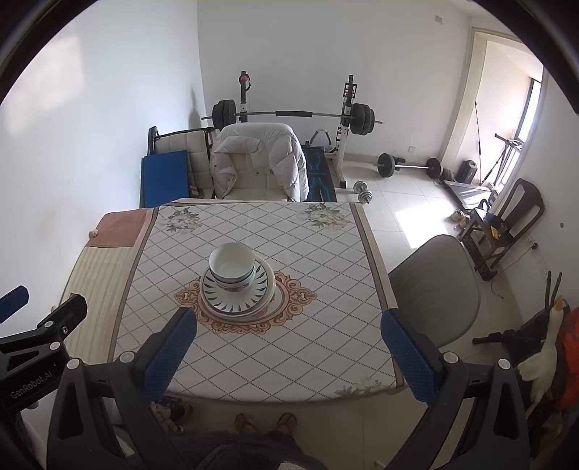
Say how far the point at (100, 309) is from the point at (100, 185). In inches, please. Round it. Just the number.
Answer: 24
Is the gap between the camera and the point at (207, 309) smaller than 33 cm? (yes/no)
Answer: No.
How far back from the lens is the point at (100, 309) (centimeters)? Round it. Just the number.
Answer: 53
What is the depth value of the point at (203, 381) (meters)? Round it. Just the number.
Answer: 0.45
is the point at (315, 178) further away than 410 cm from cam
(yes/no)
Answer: No.
